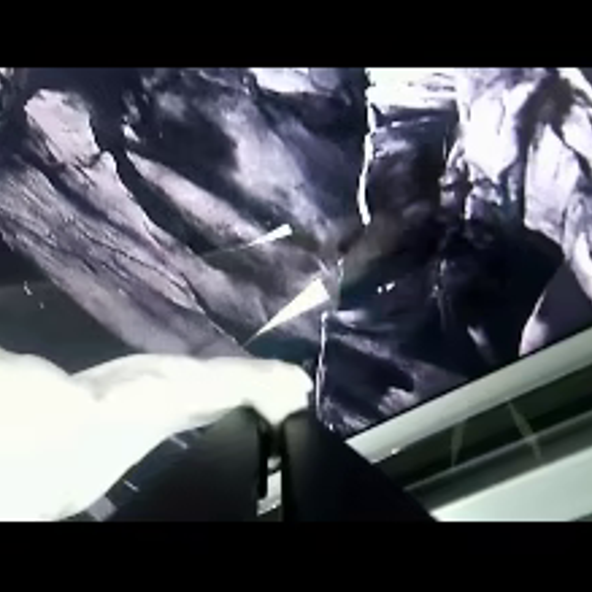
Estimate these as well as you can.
Compute the depth of point (155, 163) in camera coordinates. No need to be exact. Tell me briefly.
About 25 cm from the camera.

Compute the depth of point (579, 274) in camera coordinates. No need to be exact. Tell me briefly.
About 23 cm from the camera.

Compute the depth of point (347, 285) in camera coordinates. No need to be exact. Tell me briefly.
About 25 cm from the camera.

Compute the depth of point (444, 409) in camera coordinates. No need to be exact. Tell me briefly.
About 25 cm from the camera.

Compute the depth of point (550, 452) in camera coordinates. No need to be exact. Tell me briefly.
About 25 cm from the camera.

Compute the depth of point (39, 166) in camera coordinates. No need to be exact. Tell me briefly.
About 26 cm from the camera.

Depth of point (525, 360) from the viewer? No need to be exact. Tell me briefly.
Somewhere near 24 cm.

For the log: distance between point (347, 285) and point (525, 360)? No need to be exact. Tell me briefly.
That's roughly 7 cm.

